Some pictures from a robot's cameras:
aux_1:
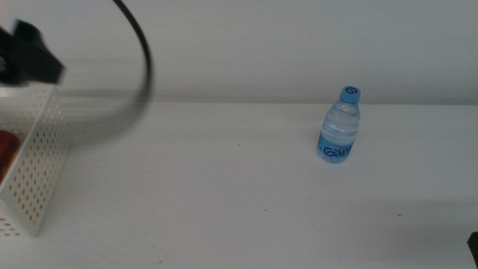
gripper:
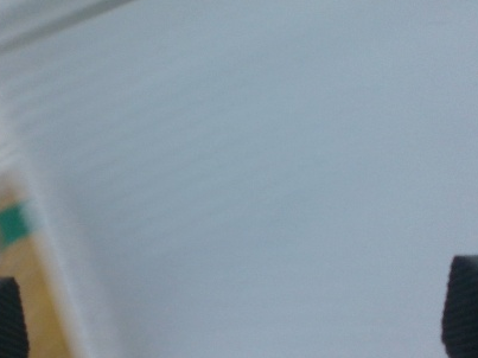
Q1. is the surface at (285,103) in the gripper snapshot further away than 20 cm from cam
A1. yes

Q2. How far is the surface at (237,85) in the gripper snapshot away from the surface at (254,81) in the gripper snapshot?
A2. The distance separating the surface at (237,85) in the gripper snapshot and the surface at (254,81) in the gripper snapshot is roughly 1.6 cm.

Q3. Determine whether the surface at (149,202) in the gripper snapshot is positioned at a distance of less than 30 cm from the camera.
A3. no

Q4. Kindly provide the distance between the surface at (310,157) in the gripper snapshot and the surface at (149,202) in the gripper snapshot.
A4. The segment joining the surface at (310,157) in the gripper snapshot and the surface at (149,202) in the gripper snapshot has a length of 14.6 cm.

